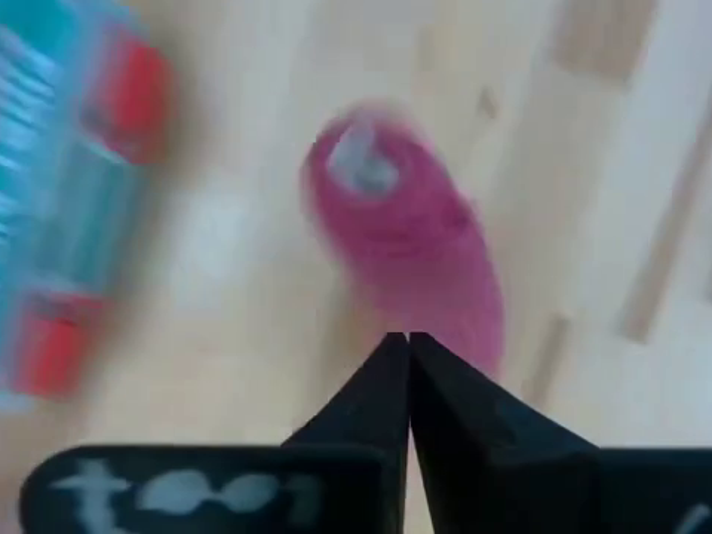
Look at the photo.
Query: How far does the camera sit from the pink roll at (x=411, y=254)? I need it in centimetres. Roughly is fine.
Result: 21 cm from the camera.
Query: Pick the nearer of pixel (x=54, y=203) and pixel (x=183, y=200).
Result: That would be pixel (x=54, y=203).
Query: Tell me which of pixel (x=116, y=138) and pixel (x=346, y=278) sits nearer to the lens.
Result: Pixel (x=116, y=138) is nearer.
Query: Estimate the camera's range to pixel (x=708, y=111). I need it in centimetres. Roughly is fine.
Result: Maybe 21 cm.
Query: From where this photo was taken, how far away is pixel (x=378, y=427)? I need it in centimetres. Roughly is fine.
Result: Approximately 6 cm.
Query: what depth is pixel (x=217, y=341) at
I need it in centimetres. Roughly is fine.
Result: Close to 21 cm.
